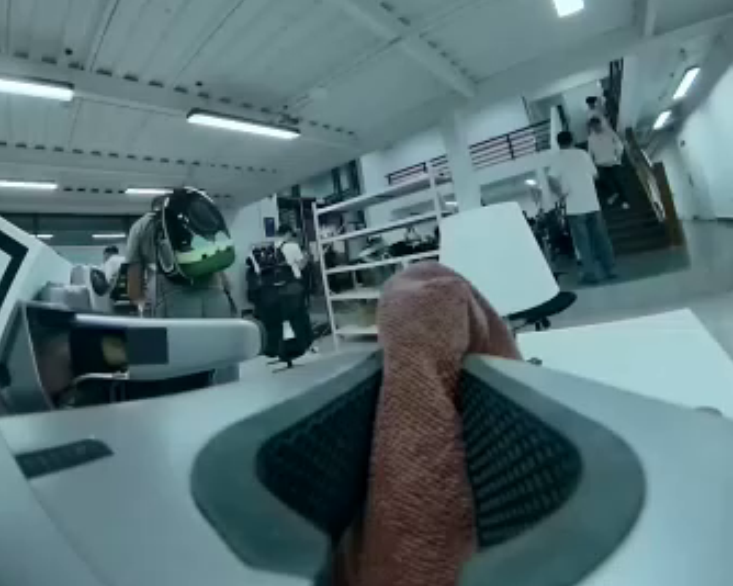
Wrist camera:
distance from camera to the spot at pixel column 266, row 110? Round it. Approximately 342 cm
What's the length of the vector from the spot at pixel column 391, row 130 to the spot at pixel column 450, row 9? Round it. Approximately 222 cm
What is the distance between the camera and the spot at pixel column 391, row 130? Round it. Approximately 409 cm
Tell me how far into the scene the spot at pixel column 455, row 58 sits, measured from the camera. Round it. Approximately 266 cm
